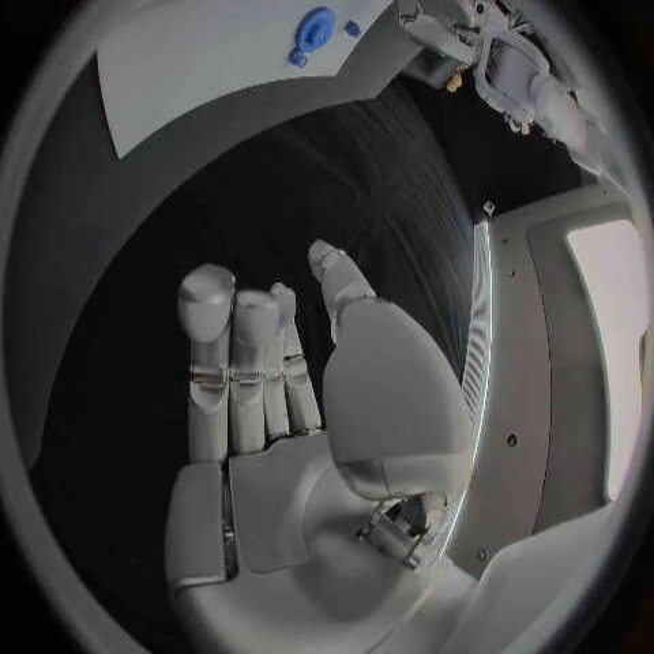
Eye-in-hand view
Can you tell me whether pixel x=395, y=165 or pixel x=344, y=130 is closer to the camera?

pixel x=344, y=130

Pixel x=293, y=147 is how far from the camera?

645 millimetres

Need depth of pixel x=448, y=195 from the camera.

1563 millimetres

